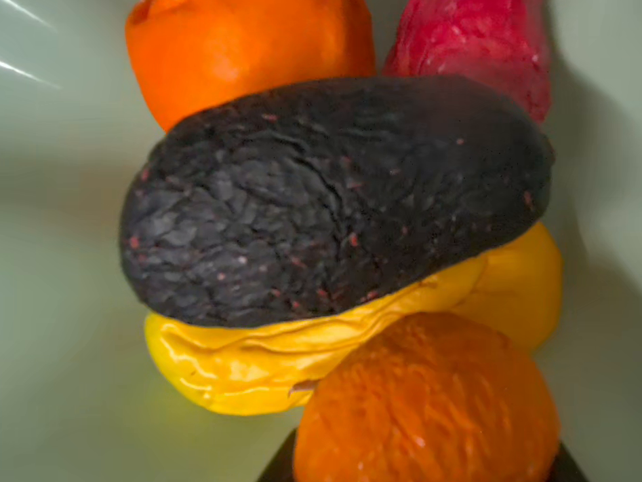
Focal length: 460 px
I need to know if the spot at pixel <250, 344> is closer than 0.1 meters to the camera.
No.
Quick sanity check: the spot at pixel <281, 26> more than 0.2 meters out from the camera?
No.
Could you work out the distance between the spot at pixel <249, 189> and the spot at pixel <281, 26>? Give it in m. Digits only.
0.050
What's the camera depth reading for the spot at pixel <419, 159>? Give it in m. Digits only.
0.085
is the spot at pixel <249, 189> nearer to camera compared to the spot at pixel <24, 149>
Yes.
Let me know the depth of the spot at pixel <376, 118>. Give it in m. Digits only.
0.087
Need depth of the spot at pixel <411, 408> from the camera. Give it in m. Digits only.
0.079
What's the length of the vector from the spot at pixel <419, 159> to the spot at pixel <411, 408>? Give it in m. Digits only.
0.041
